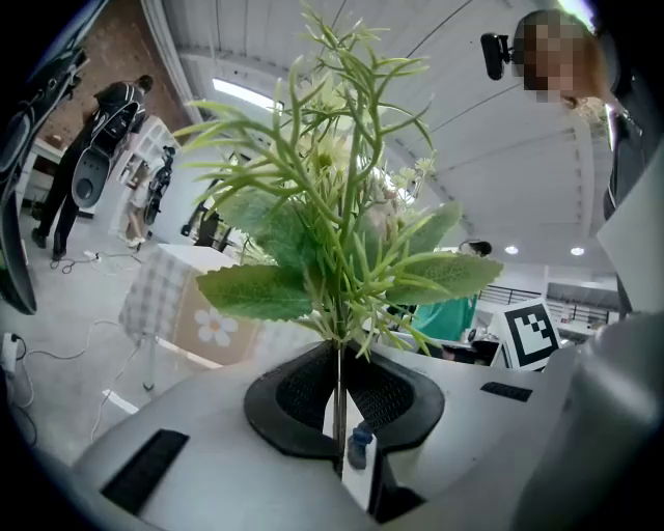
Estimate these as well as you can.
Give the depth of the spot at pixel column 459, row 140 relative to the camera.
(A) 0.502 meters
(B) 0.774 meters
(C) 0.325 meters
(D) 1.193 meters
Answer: (D) 1.193 meters
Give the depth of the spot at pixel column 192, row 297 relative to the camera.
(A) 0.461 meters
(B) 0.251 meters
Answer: (A) 0.461 meters
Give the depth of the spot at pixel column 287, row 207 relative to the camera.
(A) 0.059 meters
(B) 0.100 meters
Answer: (B) 0.100 meters
